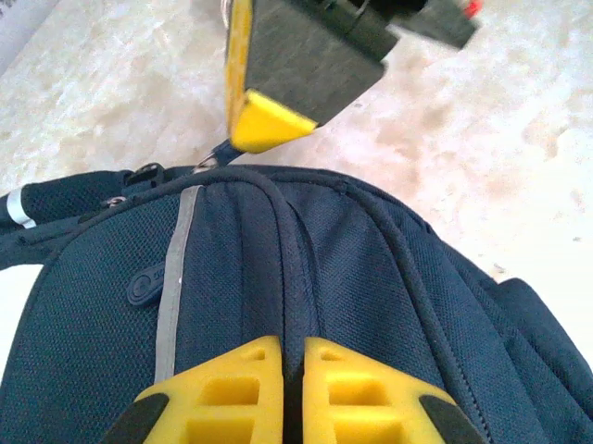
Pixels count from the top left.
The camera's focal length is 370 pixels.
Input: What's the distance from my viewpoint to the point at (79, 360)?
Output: 13.2 centimetres
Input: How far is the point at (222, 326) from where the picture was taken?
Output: 11.9 centimetres
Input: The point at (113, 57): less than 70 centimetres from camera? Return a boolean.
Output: True
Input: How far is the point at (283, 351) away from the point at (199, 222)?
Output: 7.5 centimetres
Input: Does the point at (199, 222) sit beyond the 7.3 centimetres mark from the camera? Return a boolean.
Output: True
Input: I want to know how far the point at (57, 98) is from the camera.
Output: 43.4 centimetres
